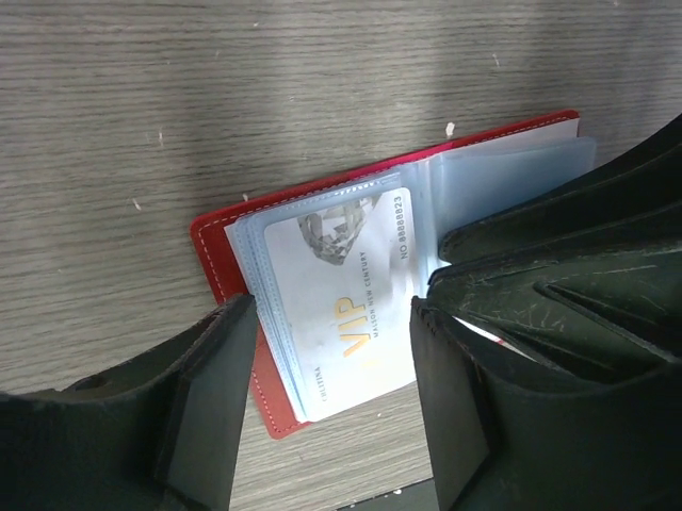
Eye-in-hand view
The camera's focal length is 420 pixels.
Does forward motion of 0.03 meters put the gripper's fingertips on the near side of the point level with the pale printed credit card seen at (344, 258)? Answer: No
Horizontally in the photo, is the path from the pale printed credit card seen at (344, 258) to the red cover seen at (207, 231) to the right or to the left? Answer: Left
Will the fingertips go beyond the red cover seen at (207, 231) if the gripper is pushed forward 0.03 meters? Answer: Yes
